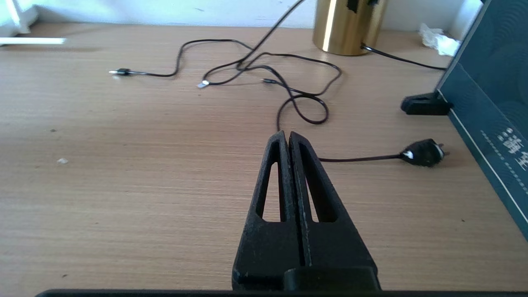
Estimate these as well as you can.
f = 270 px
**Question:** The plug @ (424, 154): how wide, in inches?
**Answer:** 1.2

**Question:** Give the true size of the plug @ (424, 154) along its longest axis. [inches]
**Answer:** 1.7

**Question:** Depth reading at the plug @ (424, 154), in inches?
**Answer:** 12.1

